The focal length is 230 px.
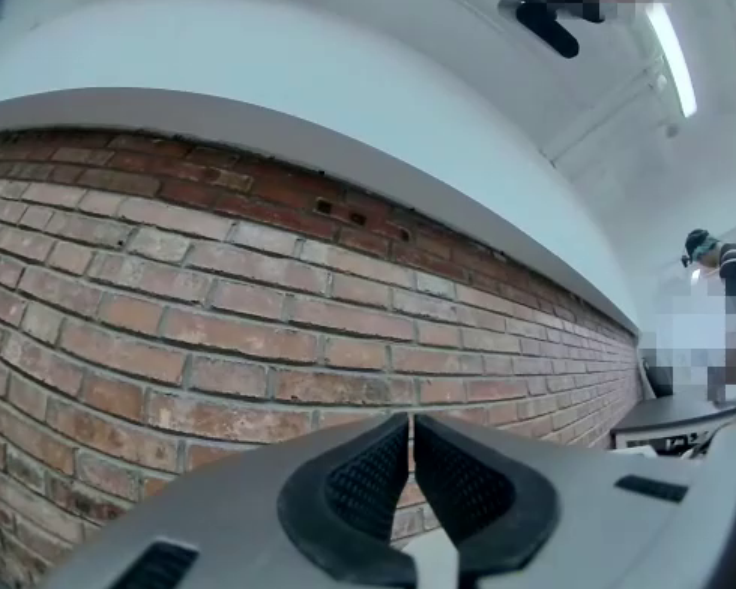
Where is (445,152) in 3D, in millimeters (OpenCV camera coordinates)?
(190, -378, 519)

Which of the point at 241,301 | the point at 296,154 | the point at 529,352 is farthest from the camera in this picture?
the point at 529,352

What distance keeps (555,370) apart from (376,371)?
67.3cm

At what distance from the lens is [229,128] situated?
366 millimetres

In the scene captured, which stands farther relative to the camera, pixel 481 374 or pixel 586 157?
pixel 586 157

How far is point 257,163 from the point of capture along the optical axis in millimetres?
454

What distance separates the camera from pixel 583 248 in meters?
0.857

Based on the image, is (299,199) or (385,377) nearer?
(385,377)

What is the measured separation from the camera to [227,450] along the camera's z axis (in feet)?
0.828

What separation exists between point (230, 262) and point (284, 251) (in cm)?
9.3

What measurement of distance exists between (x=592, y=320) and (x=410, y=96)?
1450 mm

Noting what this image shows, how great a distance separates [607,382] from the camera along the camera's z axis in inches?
30.83

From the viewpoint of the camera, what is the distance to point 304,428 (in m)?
0.301

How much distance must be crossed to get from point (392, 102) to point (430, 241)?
1.349 ft

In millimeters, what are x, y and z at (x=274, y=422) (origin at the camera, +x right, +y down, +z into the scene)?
(-138, 178, 290)

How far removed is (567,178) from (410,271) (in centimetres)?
263.0

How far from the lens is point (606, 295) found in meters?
0.795

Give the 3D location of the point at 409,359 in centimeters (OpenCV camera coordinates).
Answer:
(7.6, 12.4, 41.0)

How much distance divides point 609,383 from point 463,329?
1.223 m

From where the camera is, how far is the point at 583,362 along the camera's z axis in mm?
708

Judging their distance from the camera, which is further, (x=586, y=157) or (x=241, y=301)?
(x=586, y=157)

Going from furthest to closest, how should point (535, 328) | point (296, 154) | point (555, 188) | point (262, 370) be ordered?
point (555, 188) > point (535, 328) > point (296, 154) > point (262, 370)

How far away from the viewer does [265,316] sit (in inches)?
13.69
